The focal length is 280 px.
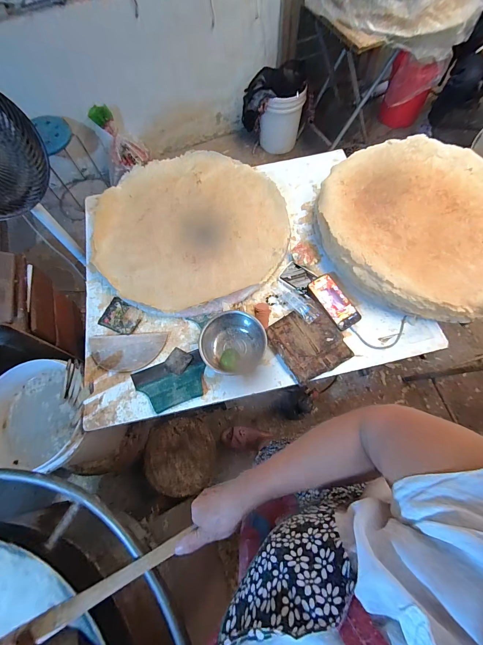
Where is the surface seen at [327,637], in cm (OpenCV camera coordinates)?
(5.6, 20.4, 18.1)

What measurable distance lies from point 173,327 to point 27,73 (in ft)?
5.64

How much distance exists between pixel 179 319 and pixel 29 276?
821 millimetres

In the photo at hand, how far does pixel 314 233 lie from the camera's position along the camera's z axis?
0.88 meters

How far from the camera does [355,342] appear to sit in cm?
74.3

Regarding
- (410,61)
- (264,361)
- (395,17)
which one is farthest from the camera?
(410,61)

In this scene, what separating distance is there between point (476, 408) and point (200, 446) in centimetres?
125.6

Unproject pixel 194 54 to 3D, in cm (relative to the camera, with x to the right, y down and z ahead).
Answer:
(-27.4, -155.7, 162.3)

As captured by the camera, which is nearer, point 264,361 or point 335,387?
point 264,361

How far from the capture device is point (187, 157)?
0.99 metres

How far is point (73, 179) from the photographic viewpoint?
1.92m

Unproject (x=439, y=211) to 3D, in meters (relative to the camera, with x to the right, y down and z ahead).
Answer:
(0.584, -0.327, 0.824)

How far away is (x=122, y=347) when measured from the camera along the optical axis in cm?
74.7

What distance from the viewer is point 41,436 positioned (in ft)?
2.53

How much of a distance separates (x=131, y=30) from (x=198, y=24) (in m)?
0.36

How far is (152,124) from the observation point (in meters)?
1.82

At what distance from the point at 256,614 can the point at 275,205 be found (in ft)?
3.03

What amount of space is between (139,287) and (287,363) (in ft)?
1.52

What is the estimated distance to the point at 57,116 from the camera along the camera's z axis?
5.139 ft

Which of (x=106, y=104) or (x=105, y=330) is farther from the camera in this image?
(x=106, y=104)

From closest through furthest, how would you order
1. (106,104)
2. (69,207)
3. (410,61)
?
1. (410,61)
2. (106,104)
3. (69,207)

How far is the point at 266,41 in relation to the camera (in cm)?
166.7

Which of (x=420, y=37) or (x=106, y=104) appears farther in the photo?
(x=106, y=104)
